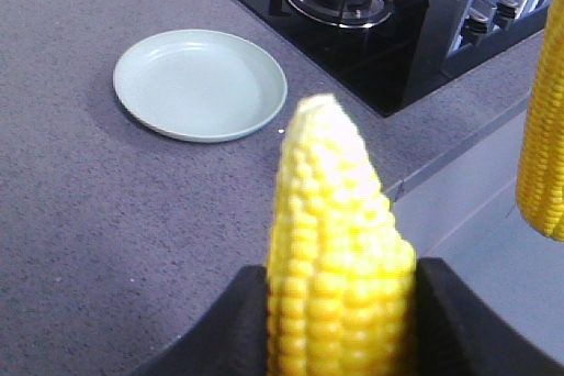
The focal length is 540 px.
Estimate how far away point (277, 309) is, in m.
0.107
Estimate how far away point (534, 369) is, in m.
0.074
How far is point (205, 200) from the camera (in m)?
0.553
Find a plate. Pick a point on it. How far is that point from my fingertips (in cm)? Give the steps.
Where the fingertips would meet: pixel (339, 296), depth ≈ 12.0 cm
Plate: pixel (193, 85), depth ≈ 66.3 cm
Forward = object depth − fingertip depth = 66.3 − 12.0 = 54.3 cm
Right of the fingertips ≈ -17.7 cm
Down from the fingertips ≈ -12.4 cm
Distance = √(forward² + right² + down²) = √(54.3² + (-17.7)² + (-12.4)²) = 58.4 cm
